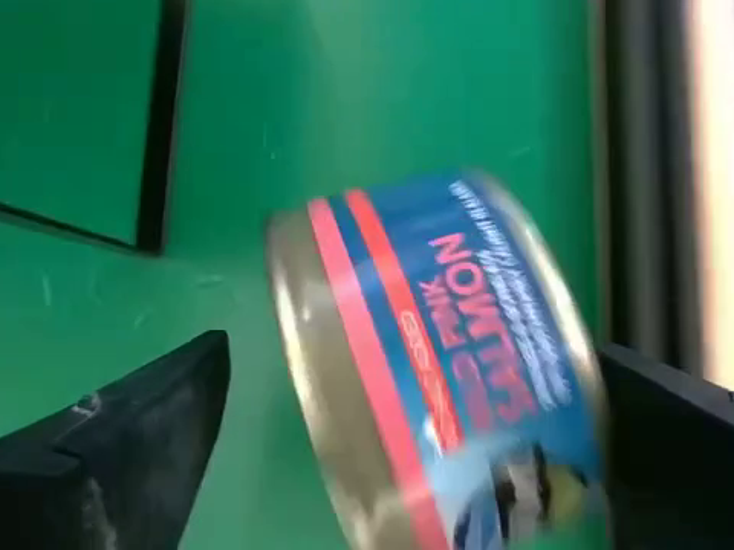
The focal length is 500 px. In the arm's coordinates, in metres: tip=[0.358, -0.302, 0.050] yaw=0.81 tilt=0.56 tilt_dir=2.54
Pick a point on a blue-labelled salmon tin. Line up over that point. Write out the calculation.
Blue-labelled salmon tin: at (438, 381)
Spot straight below the gripper: (408, 360)
Offset right in the image ≈ 0.005 m
Offset up in the image ≈ -0.004 m
Image right, in the arm's axes = (cos(yaw), sin(yaw)) = (cos(0.81), sin(0.81)) = (0.689, 0.724)
Image up, in the arm's axes = (-sin(yaw), cos(yaw)) = (-0.724, 0.689)
Move = offset right × image right + offset up × image up = 0.005 × (0.689, 0.724) + (-0.004) × (-0.724, 0.689) = (0.006, 0.001) m
Goal = tip + move = (0.358, -0.302) + (0.006, 0.001) = (0.364, -0.301) m
Distance to move = √(0.006² + 0.001²) = 0.006 m
Already lined up (within 0.02 m)? 0.006 < 0.02, so yes
